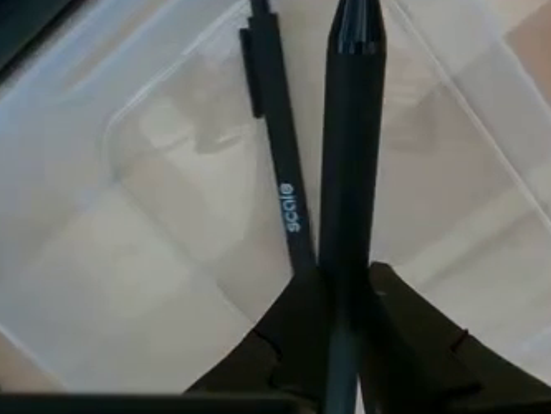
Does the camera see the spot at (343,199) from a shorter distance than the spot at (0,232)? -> yes
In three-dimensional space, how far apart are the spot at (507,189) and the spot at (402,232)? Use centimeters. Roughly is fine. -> 4 centimeters
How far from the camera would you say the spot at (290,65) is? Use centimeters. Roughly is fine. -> 18 centimeters
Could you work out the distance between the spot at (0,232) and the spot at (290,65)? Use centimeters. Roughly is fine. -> 13 centimeters
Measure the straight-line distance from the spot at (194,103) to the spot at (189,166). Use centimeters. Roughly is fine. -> 2 centimeters
